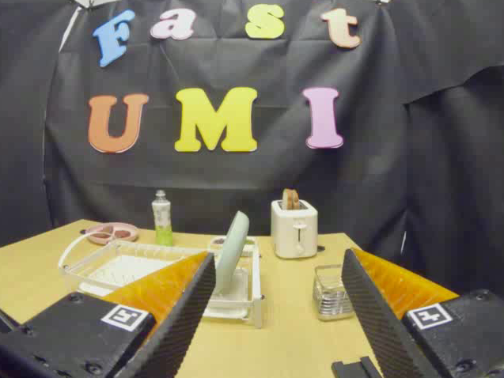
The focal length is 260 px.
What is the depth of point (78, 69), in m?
0.941
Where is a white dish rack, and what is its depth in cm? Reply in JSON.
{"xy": [140, 263], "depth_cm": 52.6}
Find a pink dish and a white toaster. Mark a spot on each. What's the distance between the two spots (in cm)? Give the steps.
Pink dish: at (112, 232), depth: about 73.6 cm
White toaster: at (293, 228), depth: about 68.6 cm
Gap in the image plane: about 65.6 cm
Depth gap = 73.6 - 68.6 = 5.0 cm
Distance = sqrt(gap in the image plane^2 + depth gap^2) = sqrt(65.6^2 + 5.0^2) = 65.8 cm
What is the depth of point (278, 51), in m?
1.126
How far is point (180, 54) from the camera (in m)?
1.051
